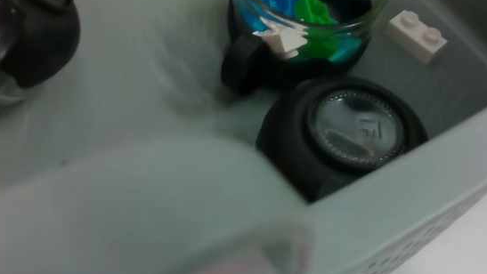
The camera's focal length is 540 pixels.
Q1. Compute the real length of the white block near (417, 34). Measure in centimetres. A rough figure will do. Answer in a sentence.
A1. I'd guess 3 cm.

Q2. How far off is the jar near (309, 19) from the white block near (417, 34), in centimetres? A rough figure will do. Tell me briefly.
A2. Estimated: 8 cm.

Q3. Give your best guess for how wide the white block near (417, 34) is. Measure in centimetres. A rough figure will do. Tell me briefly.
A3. Around 2 cm across.

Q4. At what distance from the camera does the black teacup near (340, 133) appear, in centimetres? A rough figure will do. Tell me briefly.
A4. About 22 cm from the camera.

